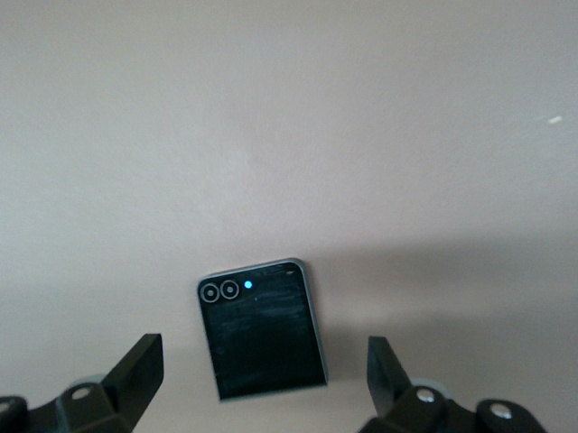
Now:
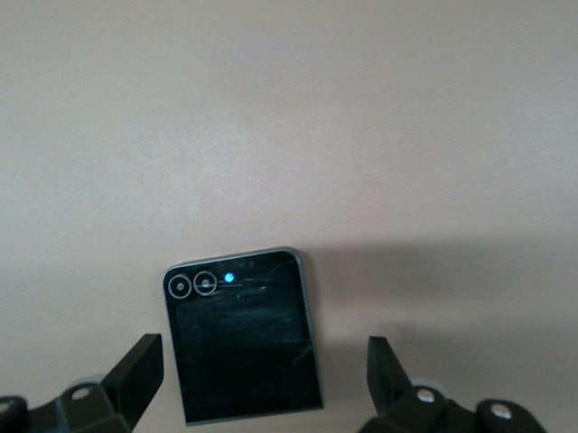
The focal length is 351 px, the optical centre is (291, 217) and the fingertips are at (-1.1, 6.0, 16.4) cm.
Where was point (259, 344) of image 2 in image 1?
[275, 335]
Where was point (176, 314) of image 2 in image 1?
[208, 314]
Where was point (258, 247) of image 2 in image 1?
[270, 259]
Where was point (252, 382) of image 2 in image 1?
[270, 365]
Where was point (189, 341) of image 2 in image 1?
[219, 336]
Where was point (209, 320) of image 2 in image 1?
[234, 319]
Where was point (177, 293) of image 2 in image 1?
[208, 298]
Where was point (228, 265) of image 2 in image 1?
[247, 275]
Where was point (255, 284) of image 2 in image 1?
[268, 289]
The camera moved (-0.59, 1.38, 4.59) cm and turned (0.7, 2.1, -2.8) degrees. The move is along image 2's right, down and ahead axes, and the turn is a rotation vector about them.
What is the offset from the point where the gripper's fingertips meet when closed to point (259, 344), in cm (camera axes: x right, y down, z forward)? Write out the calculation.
Same point in image 1: (275, 335)
Lens distortion: small
With the camera's turn undone = (275, 335) rotated by (-0.7, -2.1, 2.8) degrees = (256, 339)
Disparity in y = 339 − 344 = -5 px, too small to triangulate
Depth by eye ≈ 17.8 cm
Right of the camera = (x − centre x) × depth / focal length = (259 − 291) × 17.8 / 351 = -1.6 cm
Down from the camera = (y − centre y) × depth / focal length = (344 − 217) × 17.8 / 351 = 6.4 cm
Offset = (right, down, depth) − fingertips = (-1.6, 6.4, 17.8) − (-1.1, 6.0, 16.4) = (-0.5, 0.4, 1.4) cm
Is that point where the fingertips would close? maybe
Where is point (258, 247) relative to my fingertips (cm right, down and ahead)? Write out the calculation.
Same point in image 1: (270, 259)
Lens distortion: small
With the camera's turn undone = (270, 259) rotated by (-0.7, -2.1, 2.8) degrees = (255, 262)
Disparity in y = 262 − 247 = 15 px
Pixels from centre = 262 − 217 = 45 px
Depth = (focal length × move down − pixels from centre × move ahead) / disparity = (351 × 1.38 − 45 × 4.59) / 15 = (484.38 − 206.55) / 15 = 277.83 / 15 = 18.5 cm
Right of the camera = (x − centre x) × depth / focal length = (258 − 291) × 18.5 / 351 = -1.7 cm
Down from the camera = (y − centre y) × depth / focal length = (247 − 217) × 18.5 / 351 = 1.6 cm
Offset = (right, down, depth) − fingertips = (-1.7, 1.6, 18.5) − (-1.1, 6.0, 16.4) = (-0.6, -4.4, 2.1) cm
Is that point where the fingertips would close? no
